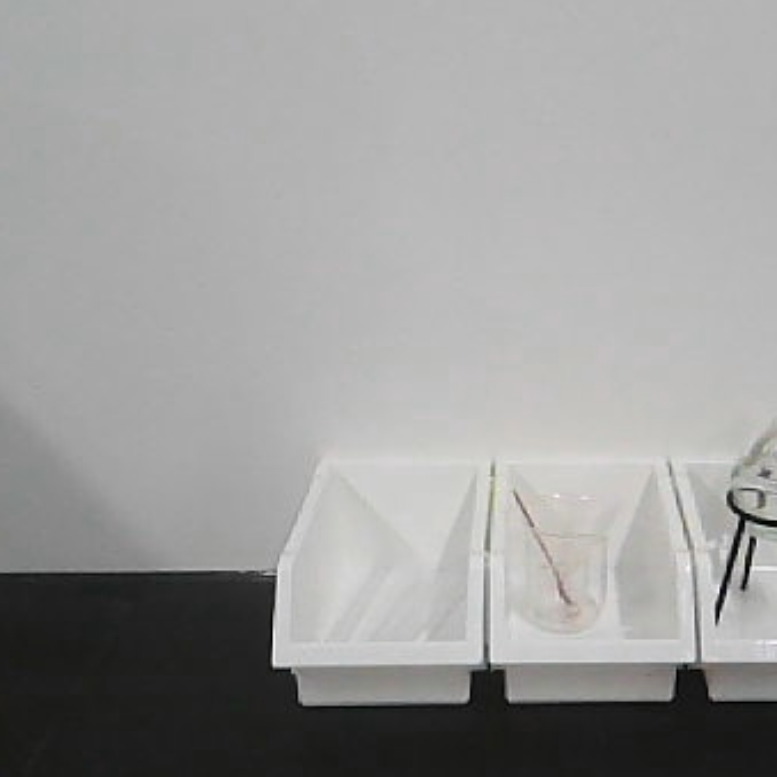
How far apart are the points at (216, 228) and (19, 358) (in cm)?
21.6
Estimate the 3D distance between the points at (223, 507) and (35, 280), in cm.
24.8
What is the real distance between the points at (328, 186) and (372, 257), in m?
0.066
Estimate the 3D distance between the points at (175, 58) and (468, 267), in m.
0.277
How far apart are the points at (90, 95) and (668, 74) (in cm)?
45.6
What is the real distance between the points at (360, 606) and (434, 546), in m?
0.091
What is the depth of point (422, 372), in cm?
98.2
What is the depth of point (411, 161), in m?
0.907
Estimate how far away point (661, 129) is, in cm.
90.1
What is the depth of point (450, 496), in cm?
101.7
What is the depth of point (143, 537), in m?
1.045
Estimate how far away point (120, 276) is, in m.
0.947
